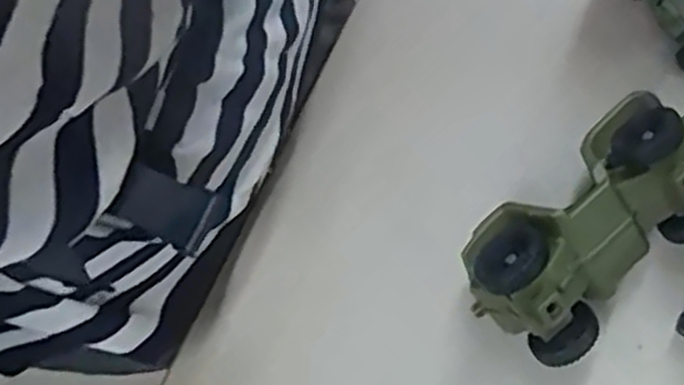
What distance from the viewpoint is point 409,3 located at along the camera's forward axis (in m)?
0.60

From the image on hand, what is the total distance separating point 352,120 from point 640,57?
221 millimetres

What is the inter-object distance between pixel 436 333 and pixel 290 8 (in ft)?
0.82

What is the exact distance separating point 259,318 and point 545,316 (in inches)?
8.29

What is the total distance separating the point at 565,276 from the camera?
0.46 meters

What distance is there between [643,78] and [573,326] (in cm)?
20.2

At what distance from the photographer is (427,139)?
0.60m

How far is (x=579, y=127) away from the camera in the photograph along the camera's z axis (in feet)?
1.89

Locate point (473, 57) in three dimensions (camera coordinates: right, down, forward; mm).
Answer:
(104, -104, 597)

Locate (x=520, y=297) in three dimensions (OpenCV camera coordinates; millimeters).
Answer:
(107, 62, 457)

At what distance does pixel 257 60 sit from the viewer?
0.43m

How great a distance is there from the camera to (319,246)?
1.936 feet

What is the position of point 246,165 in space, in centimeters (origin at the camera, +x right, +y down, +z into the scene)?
(-5.1, -1.6, 46.5)

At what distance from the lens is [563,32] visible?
1.887ft

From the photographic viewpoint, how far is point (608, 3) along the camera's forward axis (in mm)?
557

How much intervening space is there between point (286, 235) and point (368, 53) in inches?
5.94

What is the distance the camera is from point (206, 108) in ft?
1.35
